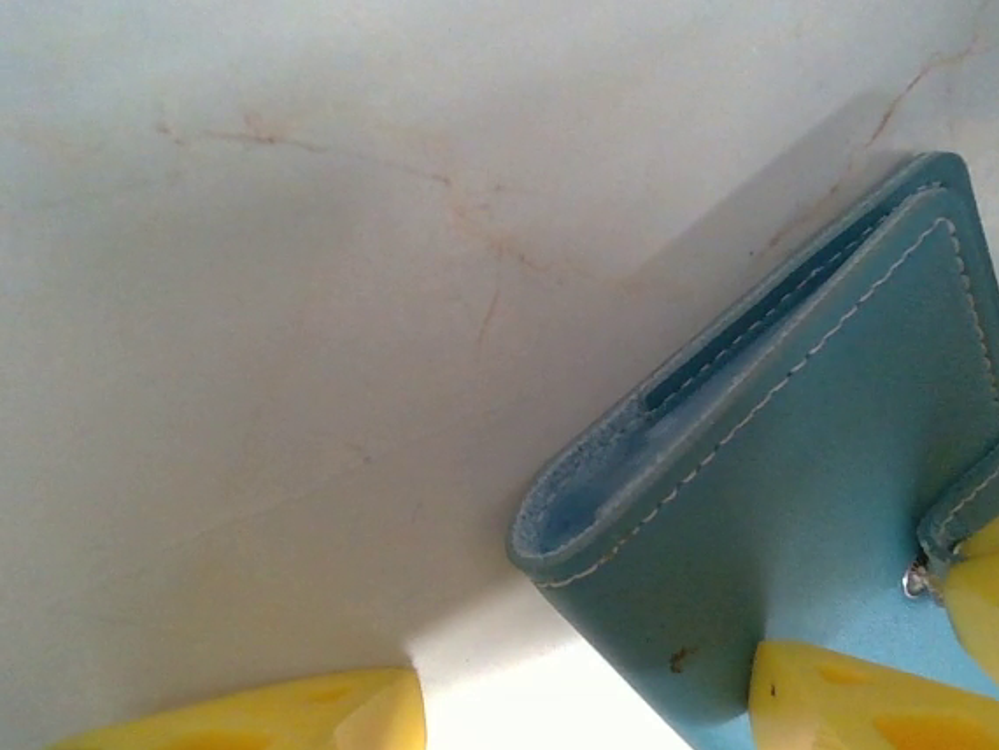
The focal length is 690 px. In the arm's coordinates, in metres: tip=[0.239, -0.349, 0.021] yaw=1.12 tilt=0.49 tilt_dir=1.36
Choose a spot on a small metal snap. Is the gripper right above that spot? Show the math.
Small metal snap: pixel (915, 580)
Where the gripper would land: (553, 650)
Gap right in the picture ≈ 0.050 m
Gap up in the picture ≈ 0.007 m
Picture right, in the arm's axes = (cos(yaw), sin(yaw)) = (cos(1.12), sin(1.12)) = (0.436, 0.900)
Picture up, in the arm's axes = (-sin(yaw), cos(yaw)) = (-0.900, 0.436)
Move = gap right × picture right + gap up × picture up = 0.050 × (0.436, 0.900) + 0.007 × (-0.900, 0.436) = (0.015, 0.048) m
New position = tip + move = (0.239, -0.349) + (0.015, 0.048) = (0.254, -0.301) m
Length of the move = √(0.015² + 0.048²) = 0.050 m
Lined up (within 0.02 m)? 0.050 ≥ 0.02, so no
